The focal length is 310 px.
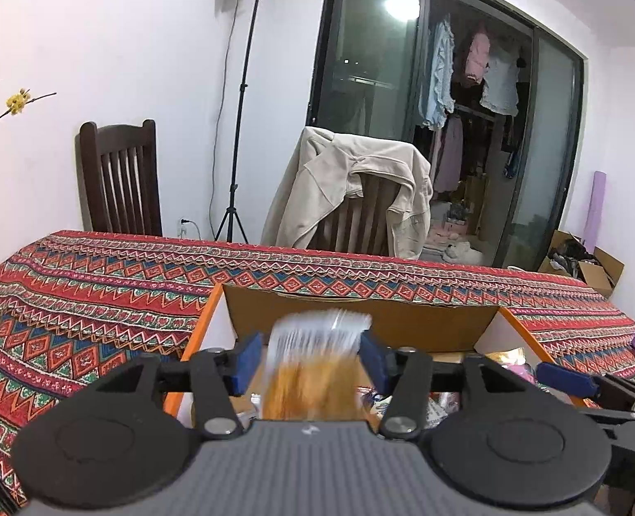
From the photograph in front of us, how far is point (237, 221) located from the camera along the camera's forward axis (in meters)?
1.739

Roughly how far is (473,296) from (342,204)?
0.700 meters

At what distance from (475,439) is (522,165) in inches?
103.47

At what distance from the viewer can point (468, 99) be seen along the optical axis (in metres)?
2.550

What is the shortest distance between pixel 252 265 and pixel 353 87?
169.1 centimetres

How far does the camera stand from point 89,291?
1.110ft

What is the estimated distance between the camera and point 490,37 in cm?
194.9

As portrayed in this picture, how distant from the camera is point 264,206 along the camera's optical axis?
176.2 centimetres

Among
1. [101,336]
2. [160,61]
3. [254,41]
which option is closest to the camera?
[101,336]

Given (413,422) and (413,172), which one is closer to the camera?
(413,422)

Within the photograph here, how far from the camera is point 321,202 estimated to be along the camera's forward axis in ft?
3.463

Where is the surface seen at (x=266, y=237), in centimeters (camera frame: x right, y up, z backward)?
(-19.4, 7.9, -117.5)

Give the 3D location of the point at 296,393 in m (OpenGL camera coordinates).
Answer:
(-0.009, -0.057, -0.120)

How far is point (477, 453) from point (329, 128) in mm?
1959

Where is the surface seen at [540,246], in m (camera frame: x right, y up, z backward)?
(2.067, 0.115, -2.300)

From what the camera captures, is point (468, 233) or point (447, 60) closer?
point (447, 60)

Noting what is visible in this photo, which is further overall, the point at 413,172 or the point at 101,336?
the point at 413,172

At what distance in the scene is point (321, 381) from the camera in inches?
4.89

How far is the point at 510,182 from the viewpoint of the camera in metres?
2.848

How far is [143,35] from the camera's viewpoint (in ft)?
2.134

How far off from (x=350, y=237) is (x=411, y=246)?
24.4 cm

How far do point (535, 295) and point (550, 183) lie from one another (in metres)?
2.293

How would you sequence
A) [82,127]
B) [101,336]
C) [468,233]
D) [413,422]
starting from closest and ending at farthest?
[413,422], [101,336], [82,127], [468,233]
